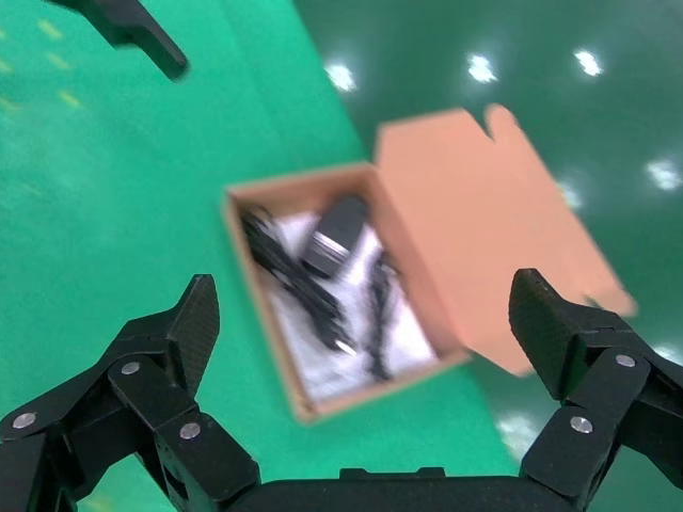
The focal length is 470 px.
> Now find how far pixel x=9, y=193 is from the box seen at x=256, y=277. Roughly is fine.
254 millimeters.
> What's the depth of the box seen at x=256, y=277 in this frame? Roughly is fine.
481 millimeters.
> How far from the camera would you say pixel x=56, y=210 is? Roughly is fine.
454 millimeters.
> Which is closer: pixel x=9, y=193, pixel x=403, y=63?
Pixel x=9, y=193.
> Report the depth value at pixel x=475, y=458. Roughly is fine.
478 millimeters.
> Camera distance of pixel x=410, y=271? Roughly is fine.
510 millimeters.
